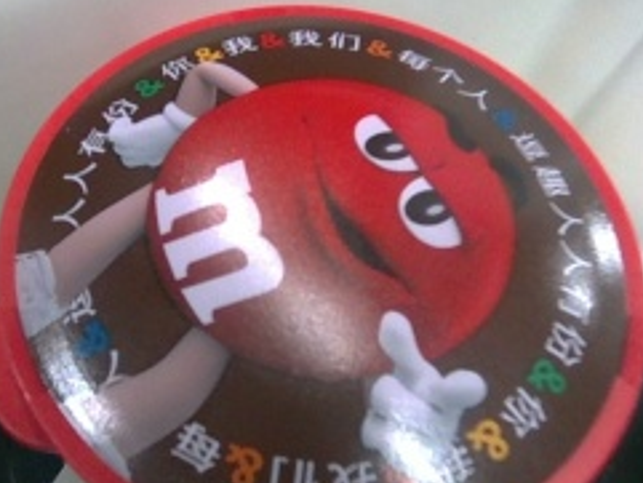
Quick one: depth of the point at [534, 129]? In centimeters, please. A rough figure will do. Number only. 7
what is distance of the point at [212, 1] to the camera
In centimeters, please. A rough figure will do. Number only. 8
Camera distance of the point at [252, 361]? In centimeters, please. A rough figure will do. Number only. 5
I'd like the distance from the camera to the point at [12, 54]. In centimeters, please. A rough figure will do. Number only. 7
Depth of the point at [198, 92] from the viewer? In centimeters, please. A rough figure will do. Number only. 6
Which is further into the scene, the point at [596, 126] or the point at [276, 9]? point at [596, 126]
